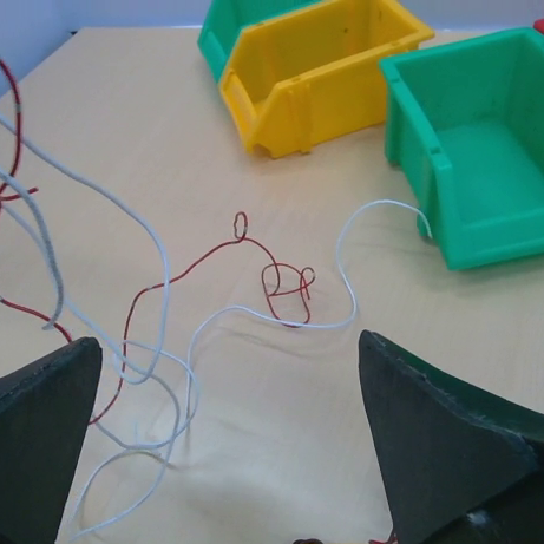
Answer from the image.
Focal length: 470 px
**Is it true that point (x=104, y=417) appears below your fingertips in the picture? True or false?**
True

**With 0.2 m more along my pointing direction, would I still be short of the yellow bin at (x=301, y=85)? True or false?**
True

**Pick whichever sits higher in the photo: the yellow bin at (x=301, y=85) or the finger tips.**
The yellow bin at (x=301, y=85)

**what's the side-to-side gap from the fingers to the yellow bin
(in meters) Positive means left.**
-0.054

